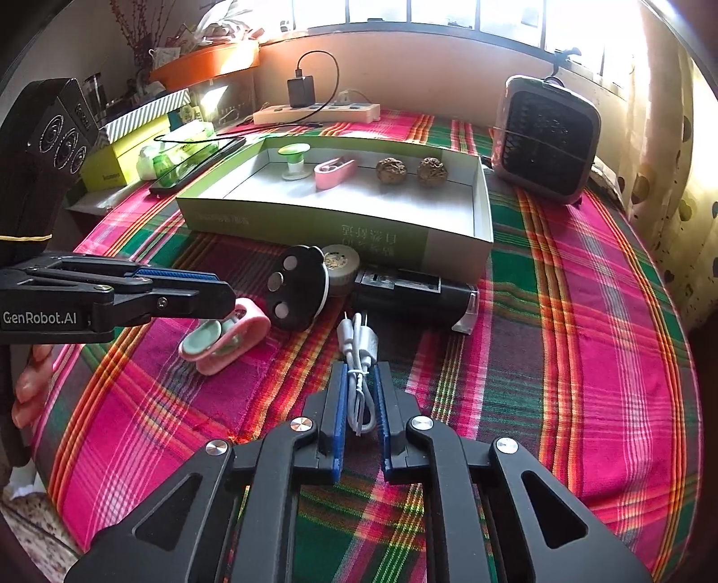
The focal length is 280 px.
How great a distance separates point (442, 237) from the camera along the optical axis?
14.4cm

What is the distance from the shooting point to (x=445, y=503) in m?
0.048

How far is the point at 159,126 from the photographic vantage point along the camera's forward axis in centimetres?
35.8

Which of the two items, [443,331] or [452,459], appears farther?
[443,331]

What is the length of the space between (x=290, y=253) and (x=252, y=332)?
0.157 ft

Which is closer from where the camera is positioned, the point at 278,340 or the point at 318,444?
the point at 318,444

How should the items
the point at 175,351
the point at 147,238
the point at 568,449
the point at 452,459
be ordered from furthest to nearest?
the point at 147,238, the point at 175,351, the point at 568,449, the point at 452,459

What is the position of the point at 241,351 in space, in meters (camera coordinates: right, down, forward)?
(-0.061, 0.027, 0.135)

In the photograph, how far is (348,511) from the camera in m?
0.089

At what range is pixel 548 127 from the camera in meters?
0.185

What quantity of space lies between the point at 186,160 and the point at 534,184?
0.486 metres

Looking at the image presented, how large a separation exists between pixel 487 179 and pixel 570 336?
0.204 m

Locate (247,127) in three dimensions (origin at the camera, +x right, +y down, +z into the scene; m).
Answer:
(-0.227, -0.361, 0.459)

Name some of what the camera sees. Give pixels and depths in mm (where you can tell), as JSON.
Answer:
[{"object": "dark cylinder", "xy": [413, 292], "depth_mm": 135}, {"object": "green spool", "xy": [294, 159], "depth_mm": 248}, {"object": "small heater", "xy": [545, 139], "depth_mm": 196}, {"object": "shallow box", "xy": [313, 224], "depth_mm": 165}, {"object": "bundled white cable", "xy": [359, 358]}, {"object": "black disc", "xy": [295, 287], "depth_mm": 143}]

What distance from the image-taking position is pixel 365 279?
0.472ft

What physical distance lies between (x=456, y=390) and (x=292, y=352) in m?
0.085

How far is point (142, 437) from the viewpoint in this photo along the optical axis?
0.103m

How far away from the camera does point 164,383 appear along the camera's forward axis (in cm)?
12.5
